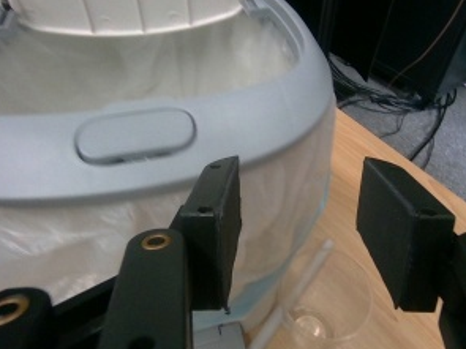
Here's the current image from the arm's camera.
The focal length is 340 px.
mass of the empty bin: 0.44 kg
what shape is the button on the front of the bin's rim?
a rounded rectangle
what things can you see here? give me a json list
["trash bin", "plastic liner", "clear plastic cup", "wooden table", "black gripper fingers", "cables", "carpet"]
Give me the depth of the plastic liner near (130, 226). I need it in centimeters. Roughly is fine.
12
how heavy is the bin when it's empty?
0.44 kg
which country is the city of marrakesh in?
marrakesh is in morocco.
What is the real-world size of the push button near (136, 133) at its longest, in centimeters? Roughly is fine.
4
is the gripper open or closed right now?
it's open
